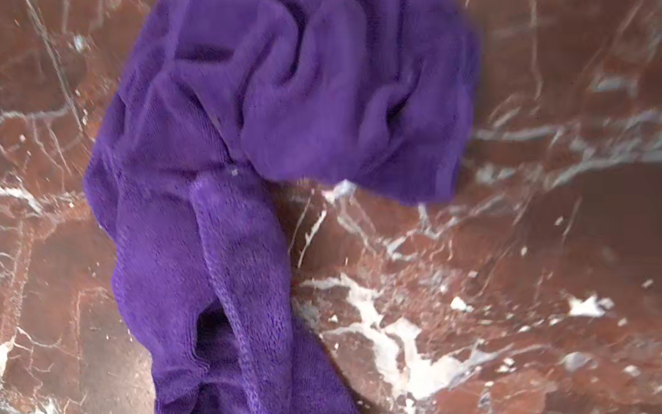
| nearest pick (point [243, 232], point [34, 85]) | Point [243, 232]. |
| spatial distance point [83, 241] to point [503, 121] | 257 mm. |
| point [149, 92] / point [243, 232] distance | 87 mm. |
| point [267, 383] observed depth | 194 mm. |
